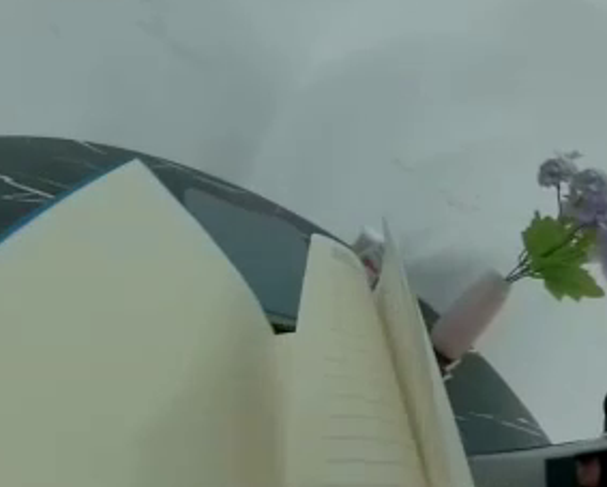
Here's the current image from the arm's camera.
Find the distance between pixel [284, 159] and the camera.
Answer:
Approximately 70.2 cm
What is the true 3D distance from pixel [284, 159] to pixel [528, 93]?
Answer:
Approximately 47.2 cm
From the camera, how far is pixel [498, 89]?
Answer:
Approximately 49.3 cm
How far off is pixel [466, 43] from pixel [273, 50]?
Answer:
Approximately 33.5 cm
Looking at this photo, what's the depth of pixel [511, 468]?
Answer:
Approximately 12.1 cm
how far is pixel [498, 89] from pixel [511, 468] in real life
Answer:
Approximately 58.5 cm
